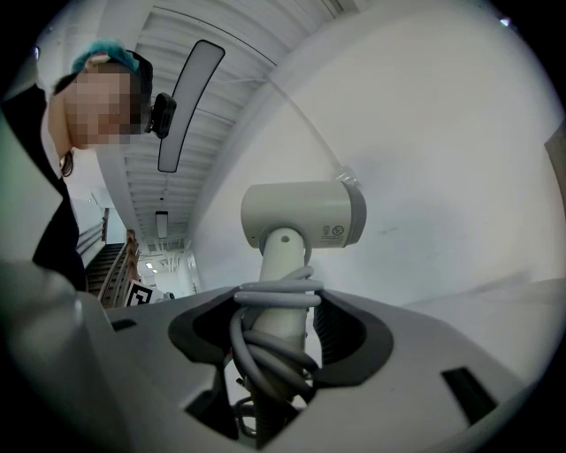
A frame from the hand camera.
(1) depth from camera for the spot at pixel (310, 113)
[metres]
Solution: It's 0.642 metres away.
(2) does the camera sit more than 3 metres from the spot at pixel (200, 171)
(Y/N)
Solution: N
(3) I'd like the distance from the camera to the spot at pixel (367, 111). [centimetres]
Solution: I'd estimate 44.1 centimetres.
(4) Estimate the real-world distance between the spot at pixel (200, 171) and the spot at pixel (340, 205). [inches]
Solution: Estimated: 91.4 inches.
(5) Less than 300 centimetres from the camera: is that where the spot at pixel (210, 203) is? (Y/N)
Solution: Y
